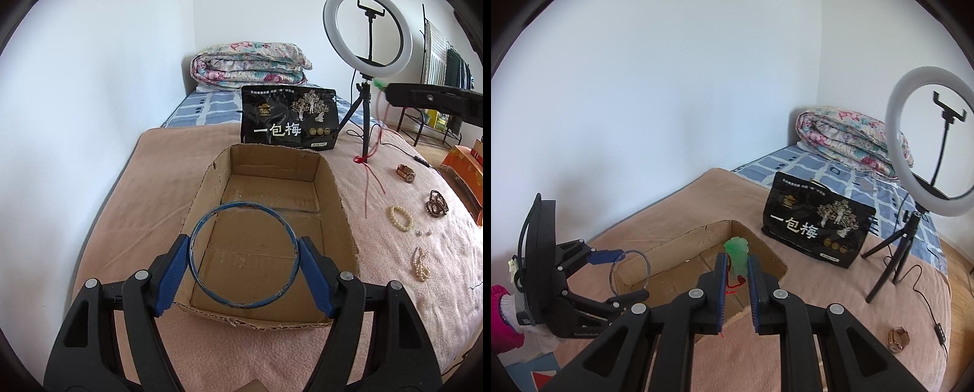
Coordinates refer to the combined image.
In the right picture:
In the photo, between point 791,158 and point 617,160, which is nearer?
point 617,160

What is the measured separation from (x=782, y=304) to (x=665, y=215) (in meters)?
0.45

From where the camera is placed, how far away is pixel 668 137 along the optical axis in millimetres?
470

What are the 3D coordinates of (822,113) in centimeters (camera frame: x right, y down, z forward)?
(48.6, -53.5, 84.7)

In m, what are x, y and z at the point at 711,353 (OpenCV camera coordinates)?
(-0.034, 0.221, 0.219)

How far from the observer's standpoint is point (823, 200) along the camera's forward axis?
34.8 centimetres

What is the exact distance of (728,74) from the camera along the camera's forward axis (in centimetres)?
50.9

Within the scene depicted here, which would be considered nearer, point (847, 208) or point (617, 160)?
point (847, 208)

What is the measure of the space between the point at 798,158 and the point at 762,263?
29.30 inches

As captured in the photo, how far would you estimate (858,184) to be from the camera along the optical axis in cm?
74.2

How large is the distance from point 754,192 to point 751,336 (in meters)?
0.42

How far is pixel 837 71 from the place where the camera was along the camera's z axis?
0.96 metres

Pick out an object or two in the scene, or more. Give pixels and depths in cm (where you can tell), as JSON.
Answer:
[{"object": "box", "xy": [672, 250], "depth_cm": 33.0}, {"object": "green jade pendant", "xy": [737, 251], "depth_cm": 12.4}, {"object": "bangle", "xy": [645, 266]}]

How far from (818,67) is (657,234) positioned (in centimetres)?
153.4

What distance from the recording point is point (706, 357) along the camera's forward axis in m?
0.21

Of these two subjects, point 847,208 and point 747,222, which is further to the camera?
point 747,222

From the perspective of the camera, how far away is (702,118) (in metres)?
0.53

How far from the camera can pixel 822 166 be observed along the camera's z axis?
2.798 ft
